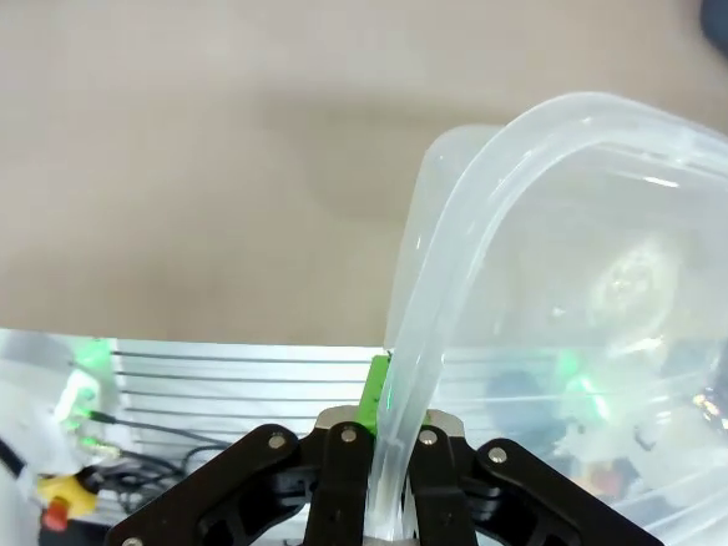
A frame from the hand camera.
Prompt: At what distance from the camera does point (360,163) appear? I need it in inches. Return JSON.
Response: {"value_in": 12.1}

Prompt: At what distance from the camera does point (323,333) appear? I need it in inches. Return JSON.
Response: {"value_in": 14.2}

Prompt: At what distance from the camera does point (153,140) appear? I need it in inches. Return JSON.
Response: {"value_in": 10.9}

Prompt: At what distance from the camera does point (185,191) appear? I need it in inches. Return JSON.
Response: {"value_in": 11.6}

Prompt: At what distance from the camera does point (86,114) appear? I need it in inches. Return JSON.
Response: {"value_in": 10.2}

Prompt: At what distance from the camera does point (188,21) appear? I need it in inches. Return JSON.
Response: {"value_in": 9.8}

